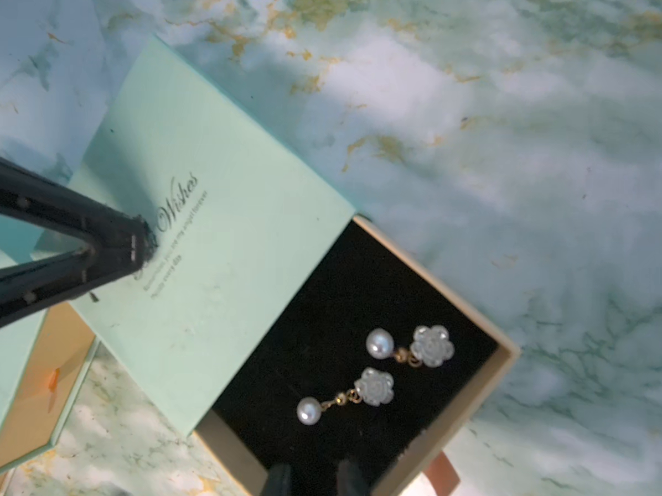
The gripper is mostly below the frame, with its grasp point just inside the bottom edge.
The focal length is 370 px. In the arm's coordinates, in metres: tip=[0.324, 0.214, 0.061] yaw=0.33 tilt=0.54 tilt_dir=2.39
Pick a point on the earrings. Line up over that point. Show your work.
Earrings: at (376, 387)
Spot straight below the gripper: (329, 437)
Gap right in the picture ≈ 0.016 m
Gap up in the picture ≈ 0.019 m
Picture right, in the arm's axes = (cos(yaw), sin(yaw)) = (cos(0.33), sin(0.33)) = (0.946, 0.324)
Picture up, in the arm's axes = (-sin(yaw), cos(yaw)) = (-0.324, 0.946)
Move = gap right × picture right + gap up × picture up = 0.016 × (0.946, 0.324) + 0.019 × (-0.324, 0.946) = (0.009, 0.023) m
New position = tip + move = (0.324, 0.214) + (0.009, 0.023) = (0.333, 0.237) m
Distance to move = √(0.009² + 0.023²) = 0.025 m
Lined up to begin with (within 0.02 m)? 0.025 ≥ 0.02, so no
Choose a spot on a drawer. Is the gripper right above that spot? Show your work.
Drawer: at (476, 386)
Spot straight below the gripper: (329, 437)
Gap right in the picture ≈ 0.044 m
Gap up in the picture ≈ 0.022 m
Picture right, in the arm's axes = (cos(yaw), sin(yaw)) = (cos(0.33), sin(0.33)) = (0.946, 0.324)
Picture up, in the arm's axes = (-sin(yaw), cos(yaw)) = (-0.324, 0.946)
Move = gap right × picture right + gap up × picture up = 0.044 × (0.946, 0.324) + 0.022 × (-0.324, 0.946) = (0.034, 0.035) m
New position = tip + move = (0.324, 0.214) + (0.034, 0.035) = (0.358, 0.249) m
Distance to move = √(0.034² + 0.035²) = 0.049 m
Lined up (within 0.02 m)? 0.049 ≥ 0.02, so no
